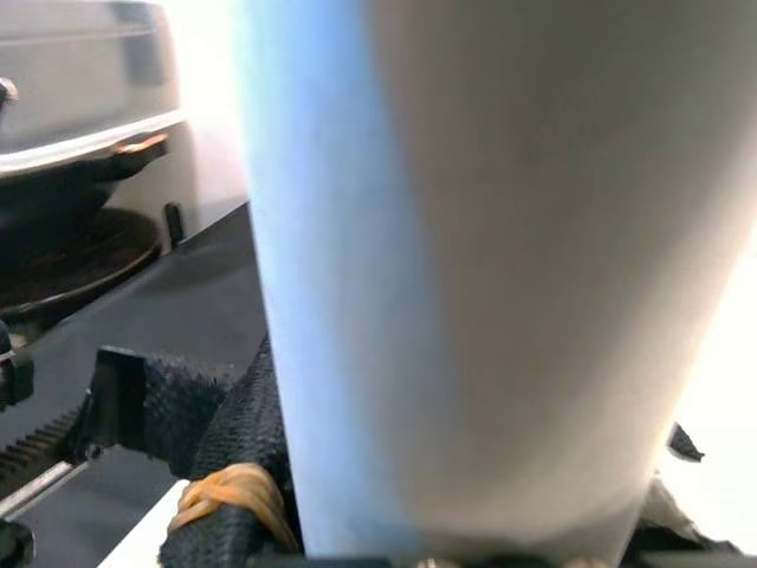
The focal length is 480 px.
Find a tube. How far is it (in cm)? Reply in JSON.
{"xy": [472, 271], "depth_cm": 4.4}
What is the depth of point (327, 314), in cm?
5.1
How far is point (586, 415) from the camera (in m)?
0.051
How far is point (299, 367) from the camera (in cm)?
5.8
